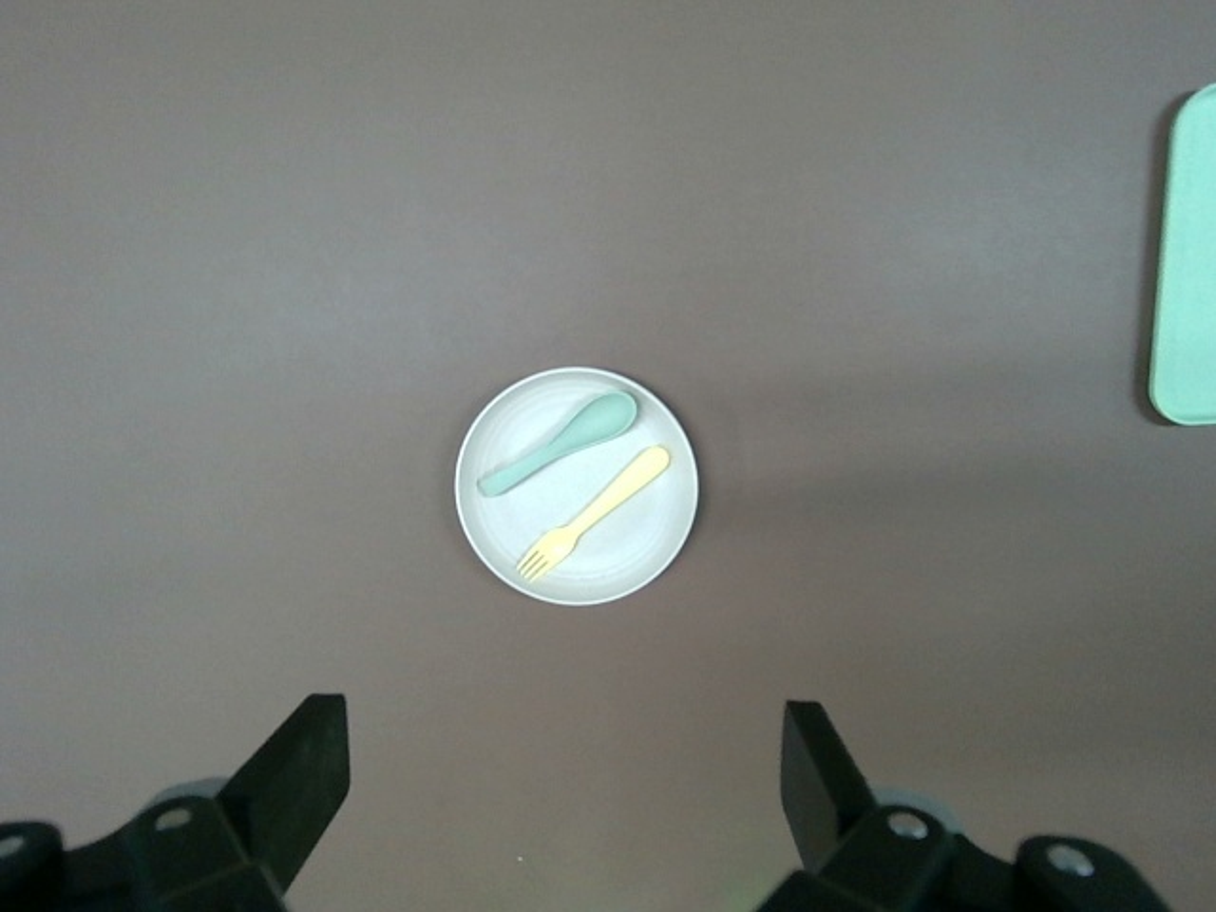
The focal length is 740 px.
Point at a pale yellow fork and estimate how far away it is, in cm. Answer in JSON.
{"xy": [555, 546], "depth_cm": 62.9}
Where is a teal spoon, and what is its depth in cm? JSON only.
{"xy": [610, 413], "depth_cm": 59.9}
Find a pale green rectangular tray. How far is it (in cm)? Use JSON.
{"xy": [1184, 333], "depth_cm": 60.0}
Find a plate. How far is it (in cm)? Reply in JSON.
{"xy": [639, 536], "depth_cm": 62.7}
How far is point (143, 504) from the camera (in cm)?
63.0
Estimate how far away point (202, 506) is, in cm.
63.0
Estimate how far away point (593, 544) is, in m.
0.629
